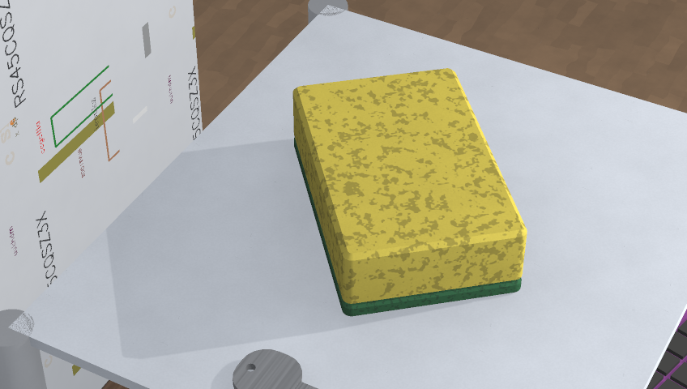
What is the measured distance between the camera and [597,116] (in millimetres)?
672

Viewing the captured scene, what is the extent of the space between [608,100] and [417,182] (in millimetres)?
141

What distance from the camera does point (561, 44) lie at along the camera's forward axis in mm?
2449

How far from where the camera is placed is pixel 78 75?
1.001m

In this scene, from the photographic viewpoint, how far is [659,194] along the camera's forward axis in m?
0.630

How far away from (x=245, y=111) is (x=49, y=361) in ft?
1.562

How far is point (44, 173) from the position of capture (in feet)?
3.280

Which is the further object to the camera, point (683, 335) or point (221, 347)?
point (683, 335)

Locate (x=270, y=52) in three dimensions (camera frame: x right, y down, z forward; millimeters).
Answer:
(-123, -238, 2428)

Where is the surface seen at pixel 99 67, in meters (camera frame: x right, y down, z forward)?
(-0.172, -0.089, 1.021)

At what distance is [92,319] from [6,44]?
389 millimetres

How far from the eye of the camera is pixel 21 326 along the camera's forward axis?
1.867ft

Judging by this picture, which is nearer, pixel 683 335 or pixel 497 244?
pixel 497 244

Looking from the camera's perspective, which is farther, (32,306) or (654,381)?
(654,381)

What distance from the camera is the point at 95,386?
1.164 metres

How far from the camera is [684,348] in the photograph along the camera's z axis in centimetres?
92.5

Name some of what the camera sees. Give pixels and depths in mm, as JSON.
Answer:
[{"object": "sponge", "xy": [406, 192], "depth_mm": 580}]

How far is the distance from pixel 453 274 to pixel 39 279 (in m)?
0.537
